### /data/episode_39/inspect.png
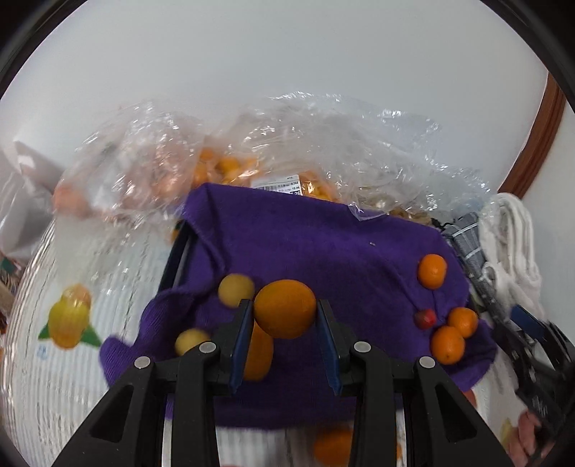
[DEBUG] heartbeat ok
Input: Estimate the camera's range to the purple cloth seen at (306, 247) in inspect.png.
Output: Approx. 23.0 cm
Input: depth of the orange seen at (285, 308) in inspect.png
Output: Approx. 10.9 cm
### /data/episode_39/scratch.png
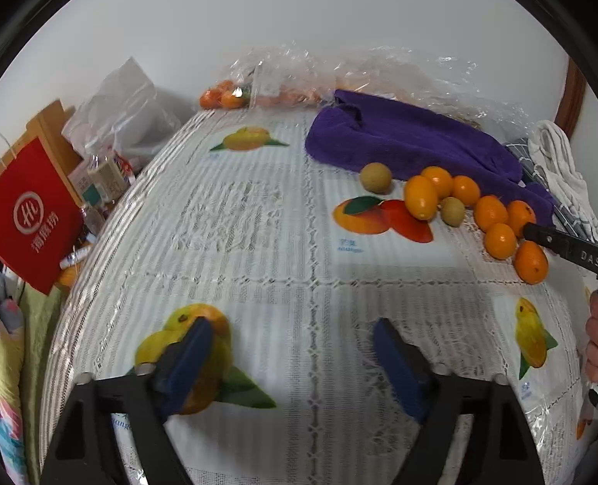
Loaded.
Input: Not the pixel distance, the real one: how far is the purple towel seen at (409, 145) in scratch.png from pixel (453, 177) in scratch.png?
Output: Approx. 5.8 cm
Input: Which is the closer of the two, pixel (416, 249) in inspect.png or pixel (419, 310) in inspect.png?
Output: Pixel (419, 310) in inspect.png
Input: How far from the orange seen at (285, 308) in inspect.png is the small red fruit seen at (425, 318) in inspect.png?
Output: Approx. 16.5 cm
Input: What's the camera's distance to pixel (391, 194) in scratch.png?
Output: Approx. 19.9 cm
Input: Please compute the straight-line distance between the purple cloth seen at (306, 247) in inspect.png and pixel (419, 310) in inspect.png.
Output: Approx. 14.5 cm
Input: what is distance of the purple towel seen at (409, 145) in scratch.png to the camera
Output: Approx. 19.4 cm
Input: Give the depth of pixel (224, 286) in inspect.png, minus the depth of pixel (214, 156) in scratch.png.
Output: -7.0 cm
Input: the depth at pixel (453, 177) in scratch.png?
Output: Approx. 19.8 cm
